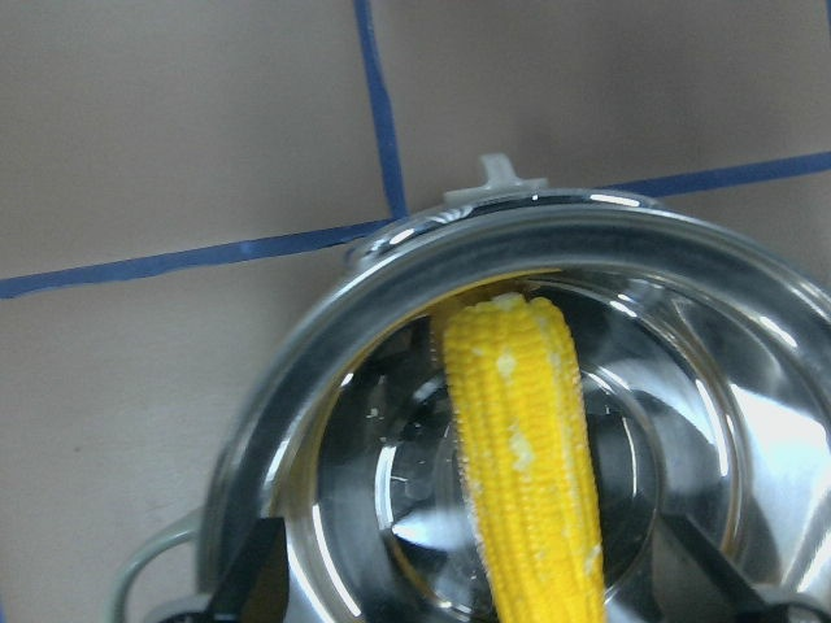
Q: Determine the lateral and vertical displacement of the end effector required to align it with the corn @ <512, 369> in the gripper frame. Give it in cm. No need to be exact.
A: 2 right / 3 up
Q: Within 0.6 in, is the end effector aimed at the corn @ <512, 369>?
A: No.
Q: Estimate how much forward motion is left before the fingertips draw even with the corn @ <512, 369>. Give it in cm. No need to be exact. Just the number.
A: 6
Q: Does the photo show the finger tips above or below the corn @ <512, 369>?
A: Below.
